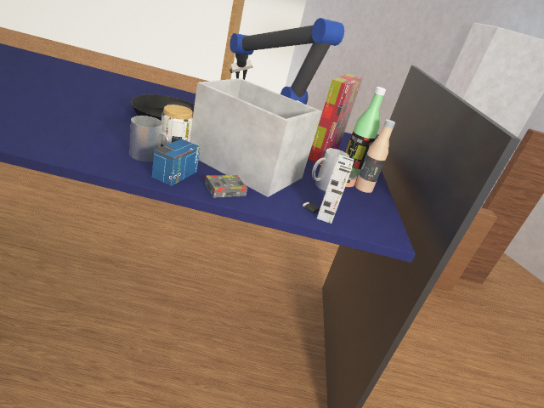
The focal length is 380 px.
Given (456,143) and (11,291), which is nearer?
(456,143)

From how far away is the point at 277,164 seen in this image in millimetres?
1008

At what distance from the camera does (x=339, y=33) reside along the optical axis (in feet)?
3.937

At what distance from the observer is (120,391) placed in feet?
4.711

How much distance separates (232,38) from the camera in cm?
149.7

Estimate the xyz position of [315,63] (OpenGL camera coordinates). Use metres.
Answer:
(0.145, 0.467, -1.269)

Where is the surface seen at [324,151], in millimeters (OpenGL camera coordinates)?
(180, 180, -1313)

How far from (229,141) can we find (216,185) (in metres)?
0.151

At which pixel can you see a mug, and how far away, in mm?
(145,137), 1025 mm

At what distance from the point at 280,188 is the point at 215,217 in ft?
5.047

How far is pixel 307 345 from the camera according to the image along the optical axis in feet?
5.996

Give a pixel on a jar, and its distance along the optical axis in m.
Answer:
(176, 123), 1.079 m

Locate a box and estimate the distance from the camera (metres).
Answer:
(225, 185), 0.996 metres

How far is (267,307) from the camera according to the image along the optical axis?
1980 millimetres

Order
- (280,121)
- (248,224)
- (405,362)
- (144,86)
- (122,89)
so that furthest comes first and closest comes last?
1. (248,224)
2. (405,362)
3. (144,86)
4. (122,89)
5. (280,121)

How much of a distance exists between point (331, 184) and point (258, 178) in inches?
8.18

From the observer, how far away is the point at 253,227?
2581mm

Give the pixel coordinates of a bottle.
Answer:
(375,159)

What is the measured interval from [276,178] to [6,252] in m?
1.602

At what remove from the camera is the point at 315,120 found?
109.0cm

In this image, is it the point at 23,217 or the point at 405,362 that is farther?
the point at 23,217
